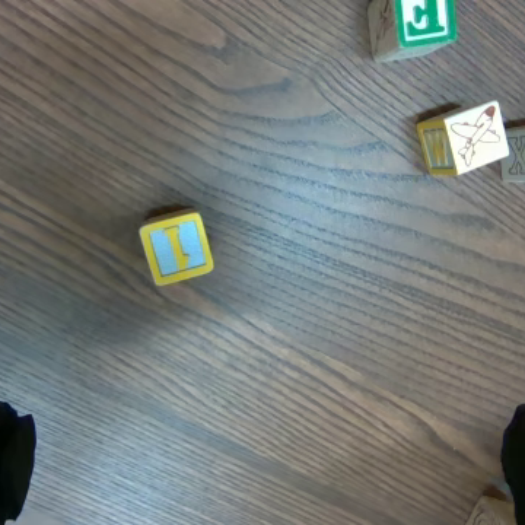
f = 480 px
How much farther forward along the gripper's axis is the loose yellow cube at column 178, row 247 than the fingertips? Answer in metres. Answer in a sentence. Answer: For the fingertips to be even with the loose yellow cube at column 178, row 247, the arm must advance 0.135 metres.
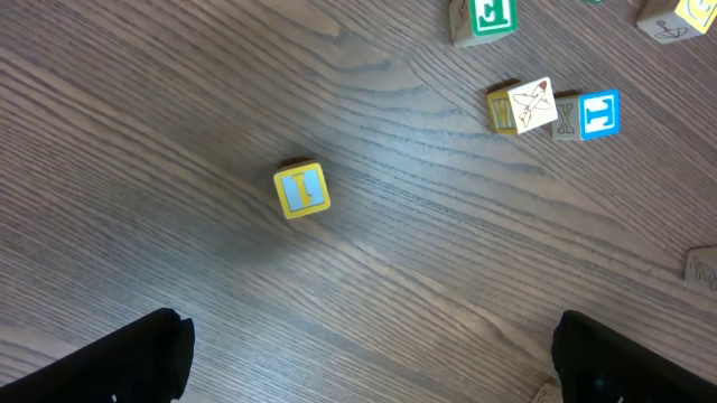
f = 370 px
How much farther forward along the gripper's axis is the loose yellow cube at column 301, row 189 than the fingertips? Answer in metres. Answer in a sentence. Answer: For the fingertips to be even with the loose yellow cube at column 301, row 189, the arm must advance 0.135 metres.
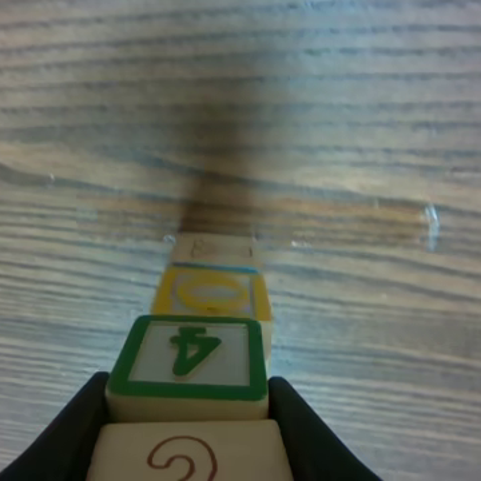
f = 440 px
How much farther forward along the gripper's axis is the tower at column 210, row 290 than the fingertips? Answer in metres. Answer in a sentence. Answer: For the fingertips to be even with the tower at column 210, row 290, the arm must advance 0.038 metres.
